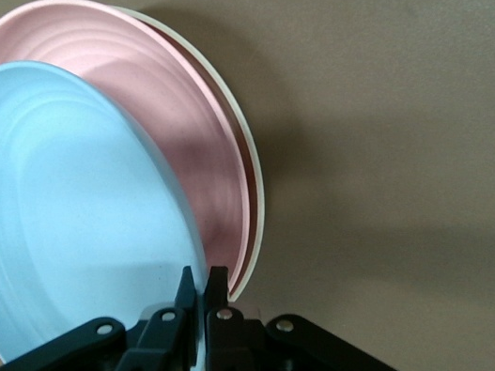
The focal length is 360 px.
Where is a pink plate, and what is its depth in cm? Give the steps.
Pixel: (134, 58)
Endpoints: (1, 19), (263, 208)
Span in the image = √((263 - 1)² + (208 - 19)²) = 323 px
True span ≈ 17.7 cm
Depth = focal length · true span / span in the image = 360 · 17.7 / 323 = 19.7 cm
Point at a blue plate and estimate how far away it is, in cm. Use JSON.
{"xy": [71, 227], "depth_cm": 22.5}
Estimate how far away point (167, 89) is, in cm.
20.0
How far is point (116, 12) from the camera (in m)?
0.186
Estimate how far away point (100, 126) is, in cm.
19.4
